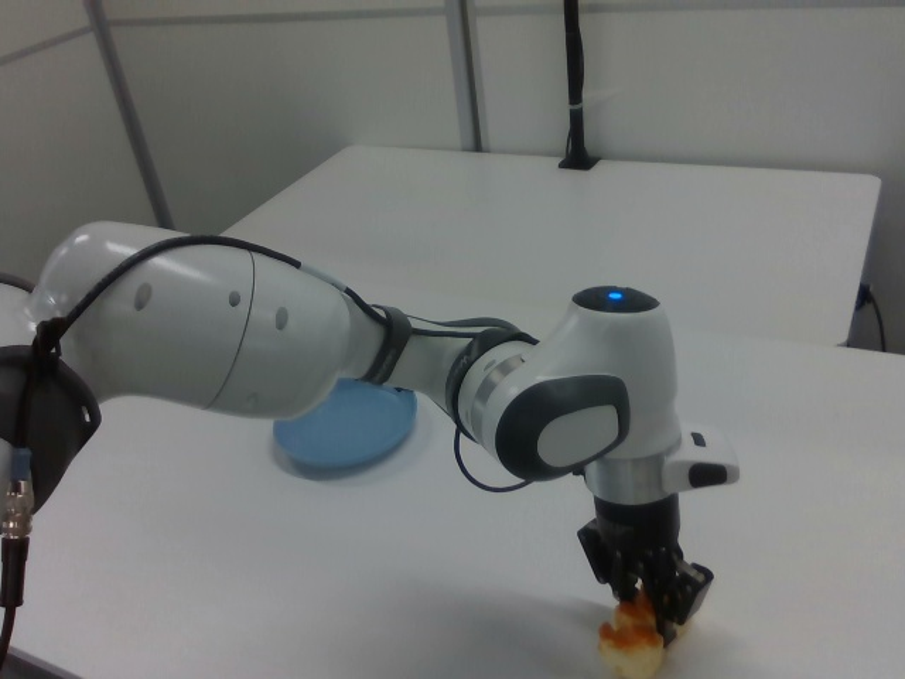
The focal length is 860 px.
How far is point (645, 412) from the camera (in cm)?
68.7
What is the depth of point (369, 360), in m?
0.691
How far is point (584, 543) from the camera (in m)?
0.837
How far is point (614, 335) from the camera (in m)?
0.659
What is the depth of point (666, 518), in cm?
74.4
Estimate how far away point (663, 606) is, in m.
0.786
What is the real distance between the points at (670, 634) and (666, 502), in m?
0.151
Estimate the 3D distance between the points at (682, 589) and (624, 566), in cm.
6.3
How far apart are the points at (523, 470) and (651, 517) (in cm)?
14.9
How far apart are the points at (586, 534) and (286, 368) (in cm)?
41.2
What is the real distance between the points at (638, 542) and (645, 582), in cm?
5.9
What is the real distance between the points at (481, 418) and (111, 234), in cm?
30.3
